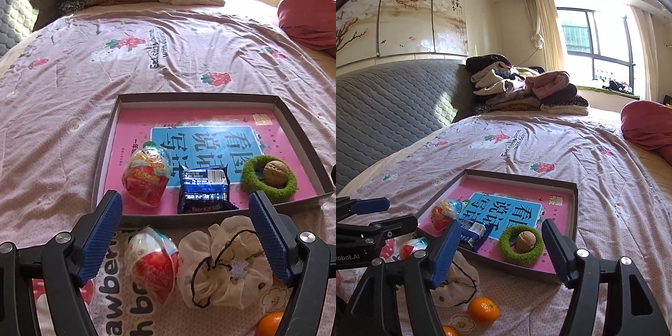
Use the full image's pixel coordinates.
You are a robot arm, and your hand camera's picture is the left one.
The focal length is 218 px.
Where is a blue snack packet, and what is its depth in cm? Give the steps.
Location: (203, 189)
Endpoints: (179, 190), (229, 190)
Size in the image = 229 - 179 = 50 px
Physical size ≈ 5.6 cm
Depth = focal length · physical size / size in the image = 218 · 5.6 / 50 = 24.4 cm
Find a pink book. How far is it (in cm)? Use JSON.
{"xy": [135, 124], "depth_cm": 35.2}
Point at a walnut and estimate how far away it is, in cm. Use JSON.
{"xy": [275, 172], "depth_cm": 26.1}
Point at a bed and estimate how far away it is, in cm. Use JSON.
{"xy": [50, 106], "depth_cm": 36.4}
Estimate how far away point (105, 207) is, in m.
0.10
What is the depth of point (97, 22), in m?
0.70
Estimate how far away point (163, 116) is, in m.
0.37
